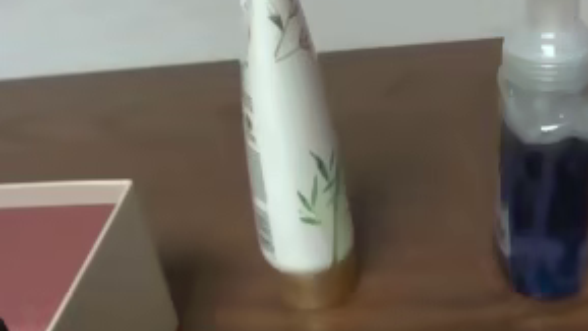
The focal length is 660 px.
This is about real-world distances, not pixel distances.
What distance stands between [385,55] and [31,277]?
366 mm

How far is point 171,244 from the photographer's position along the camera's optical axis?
0.41 metres

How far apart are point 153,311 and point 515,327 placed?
173mm

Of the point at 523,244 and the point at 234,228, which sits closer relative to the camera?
the point at 523,244

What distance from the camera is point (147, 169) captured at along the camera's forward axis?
19.13 inches

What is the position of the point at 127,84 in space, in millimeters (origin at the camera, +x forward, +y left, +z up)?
(616, 152, 75)

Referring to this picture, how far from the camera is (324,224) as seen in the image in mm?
314

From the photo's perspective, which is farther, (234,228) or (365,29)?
(365,29)

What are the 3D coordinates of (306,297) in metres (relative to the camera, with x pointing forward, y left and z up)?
(0.340, -0.007, -0.067)

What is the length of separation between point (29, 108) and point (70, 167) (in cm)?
12.9

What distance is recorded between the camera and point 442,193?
1.350ft

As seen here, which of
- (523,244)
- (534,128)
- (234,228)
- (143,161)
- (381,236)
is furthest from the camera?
(143,161)

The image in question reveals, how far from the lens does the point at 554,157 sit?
28.0cm

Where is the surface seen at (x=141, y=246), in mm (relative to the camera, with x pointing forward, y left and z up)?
(305, 68, -36)

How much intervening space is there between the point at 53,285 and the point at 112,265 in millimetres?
80

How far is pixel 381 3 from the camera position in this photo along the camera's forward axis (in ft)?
1.90

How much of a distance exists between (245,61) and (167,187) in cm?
19.2

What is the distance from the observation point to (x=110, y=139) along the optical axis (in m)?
0.53

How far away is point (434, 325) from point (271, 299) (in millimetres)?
87

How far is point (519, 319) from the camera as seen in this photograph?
31.7 centimetres

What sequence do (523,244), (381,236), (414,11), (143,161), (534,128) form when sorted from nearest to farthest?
(534,128), (523,244), (381,236), (143,161), (414,11)

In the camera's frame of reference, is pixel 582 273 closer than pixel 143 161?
Yes

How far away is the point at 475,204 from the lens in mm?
397
